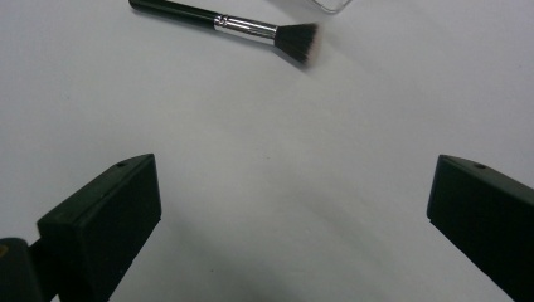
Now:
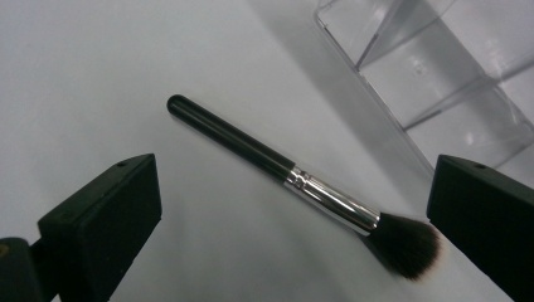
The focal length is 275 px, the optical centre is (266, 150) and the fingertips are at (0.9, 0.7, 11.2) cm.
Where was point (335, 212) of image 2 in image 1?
[249, 33]
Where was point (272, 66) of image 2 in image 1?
out of view
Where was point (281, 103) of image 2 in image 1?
out of view
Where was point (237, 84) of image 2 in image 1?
out of view
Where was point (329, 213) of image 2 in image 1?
[246, 37]
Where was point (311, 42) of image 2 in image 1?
out of view
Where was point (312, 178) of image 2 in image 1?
[230, 18]
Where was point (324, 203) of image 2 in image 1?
[241, 30]
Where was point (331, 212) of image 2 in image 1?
[247, 34]
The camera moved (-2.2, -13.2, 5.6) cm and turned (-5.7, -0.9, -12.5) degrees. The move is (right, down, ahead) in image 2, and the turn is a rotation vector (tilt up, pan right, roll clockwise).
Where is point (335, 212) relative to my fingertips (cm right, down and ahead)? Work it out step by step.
In image 1: (249, 33)
Lens distortion: small
With the camera's turn undone = (249, 33) rotated by (5.7, 0.9, 12.5) degrees = (283, -1)
Disparity in y = -1 - 212 = -213 px
Pixels from centre = -1 - 150 = -151 px
Depth = (focal length * move down - pixels from centre * move ahead) / disparity = (275 * (-13.2) - (-151) * 5.6) / (-213) = (-3630 - (-845.6)) / (-213) = -2784.4 / (-213) = 13.1 cm
Right of the camera = (x - centre x) * depth / focal length = (335 - 266) * 13.1 / 275 = 3.3 cm
Down from the camera = (y - centre y) * depth / focal length = (212 - 150) * 13.1 / 275 = 3.0 cm
From the fingertips = (right, down, depth) - fingertips = (3.3, 3.0, 13.1) - (0.9, 0.7, 11.2) = (2.4, 2.3, 1.9) cm
Would the fingertips close on that exact spot? no
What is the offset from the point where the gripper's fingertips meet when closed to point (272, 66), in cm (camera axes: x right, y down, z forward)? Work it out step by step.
In image 1: out of view, so can't triangulate
Estimated depth: about 15.3 cm
Right of the camera = (x - centre x) * depth / focal length = (272 - 266) * 15.3 / 275 = 0.3 cm
Down from the camera = (y - centre y) * depth / focal length = (66 - 150) * 15.3 / 275 = -4.7 cm
From the fingertips = (right, down, depth) - fingertips = (0.3, -4.7, 15.3) - (0.9, 0.7, 11.2) = (-0.6, -5.4, 4.1) cm
Would the fingertips close on that exact spot? no
